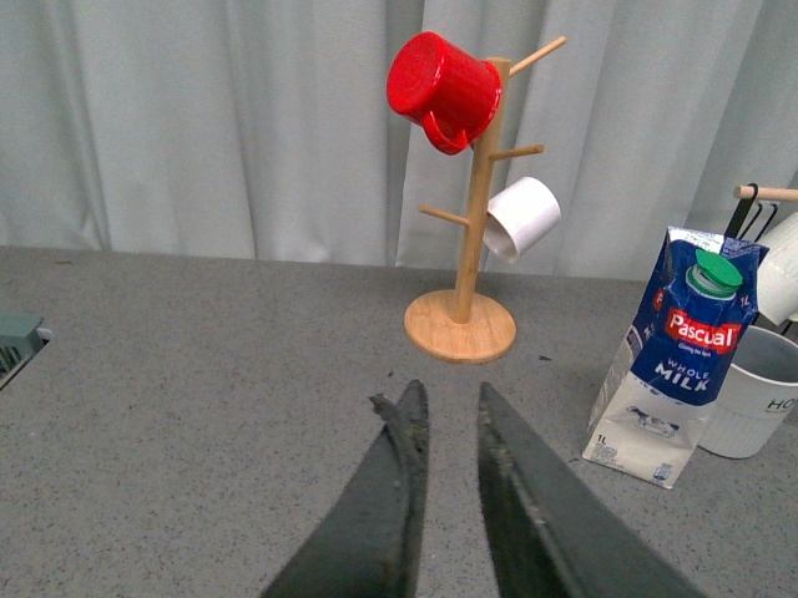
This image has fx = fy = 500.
Query: How long is a straight line from the fingertips to the red mug?
Result: 13.2 inches
Query: How far is the cup located at <757, 395> beyond where the jaws currently end, along the gripper axis?
Result: 9.2 inches
Query: Could you work out how far sideways the hand must move to line up with the cup located at <757, 395>?
Result: 11.2 inches to the right
